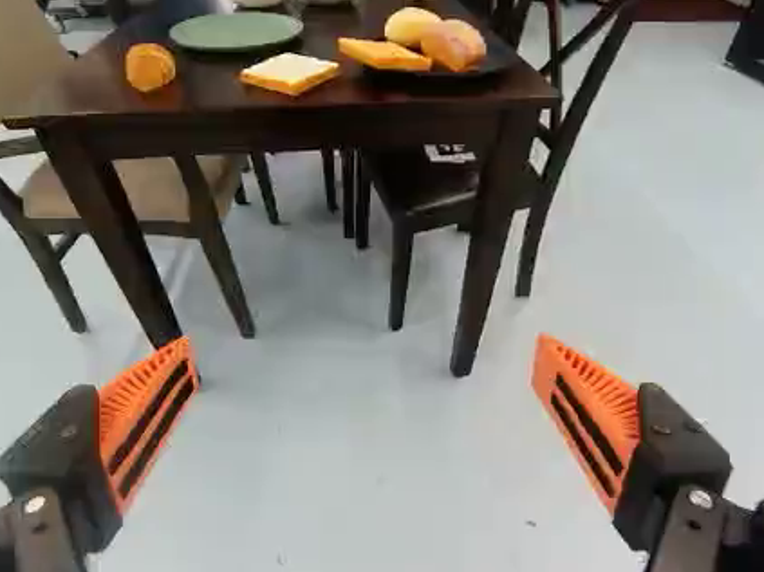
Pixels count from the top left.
**Question:** Keeping the smooth yellow bun at column 452, row 42 where it is, which way must the green plate at column 244, row 29 be moved to reach it, right or left?
[A] left [B] right
**Answer:** B

**Question:** Does the smooth yellow bun at column 452, row 42 span less than 4 inches in width?
[A] Yes [B] No
**Answer:** A

**Question:** For the green plate at column 244, row 29 to end up at the bread slice at column 376, row 55, does it shift right or left?
[A] right [B] left
**Answer:** A

